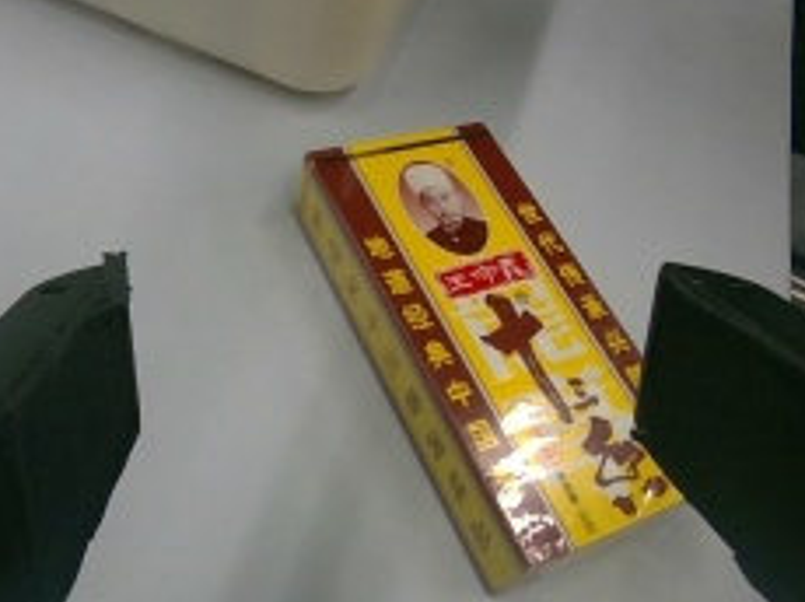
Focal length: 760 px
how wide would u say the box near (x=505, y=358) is roughly 6.1 cm
